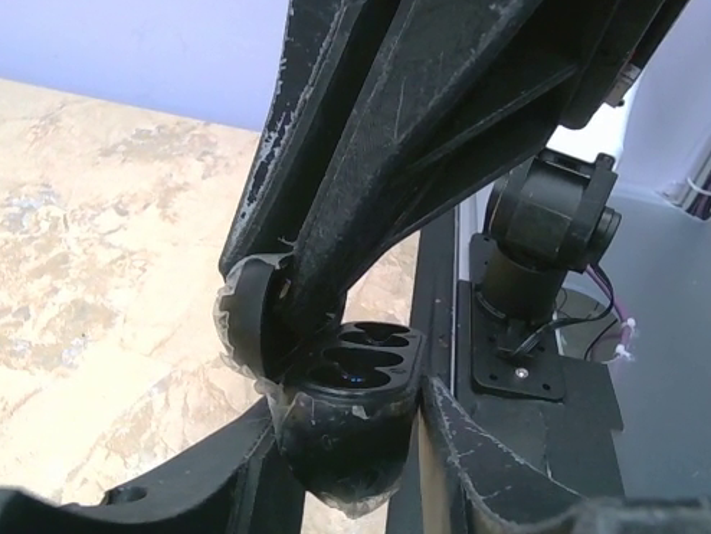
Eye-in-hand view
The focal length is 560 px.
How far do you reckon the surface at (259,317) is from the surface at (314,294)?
1.2 cm

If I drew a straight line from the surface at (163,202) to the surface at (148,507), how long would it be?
50.6 cm

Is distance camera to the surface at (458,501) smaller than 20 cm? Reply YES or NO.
YES

